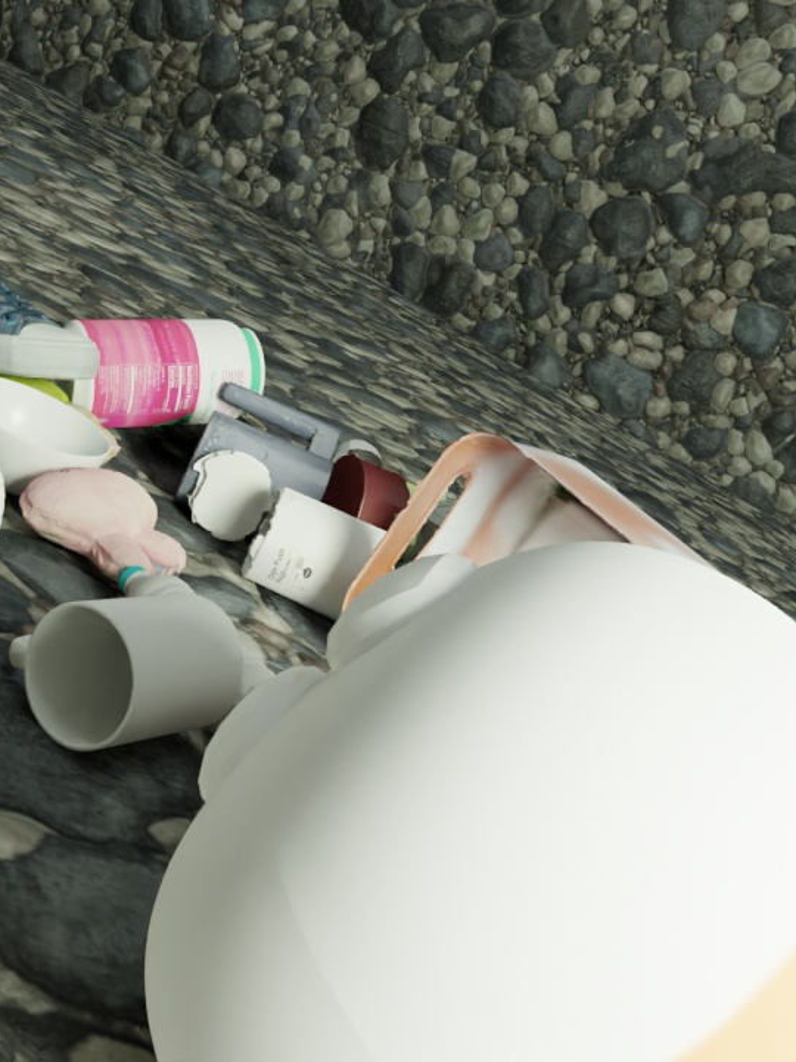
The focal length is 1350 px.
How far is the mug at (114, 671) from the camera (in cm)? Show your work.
Edges: (24, 691), (241, 644)
Actual span ≈ 11.7 cm
Span in the image = √((241 - 24)² + (691 - 644)²) = 222 px
Depth = focal length · actual span / span in the image = 1350 · 11.7 / 222 = 71.1 cm
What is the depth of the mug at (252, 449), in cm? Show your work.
Edges: (286, 406), (229, 541)
Actual span ≈ 11.8 cm
Span in the image = √((286 - 229)² + (541 - 406)²) = 147 px
Depth = focal length · actual span / span in the image = 1350 · 11.8 / 147 = 108.4 cm
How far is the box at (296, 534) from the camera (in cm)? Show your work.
Edges: (194, 466), (376, 551)
Actual span ≈ 14.9 cm
Span in the image = √((376 - 194)² + (551 - 466)²) = 201 px
Depth = focal length · actual span / span in the image = 1350 · 14.9 / 201 = 100.1 cm
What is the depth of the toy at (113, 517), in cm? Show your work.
Edges: (36, 477), (183, 569)
Actual span ≈ 11.4 cm
Span in the image = √((183 - 36)² + (569 - 477)²) = 173 px
Depth = focal length · actual span / span in the image = 1350 · 11.4 / 173 = 89.0 cm
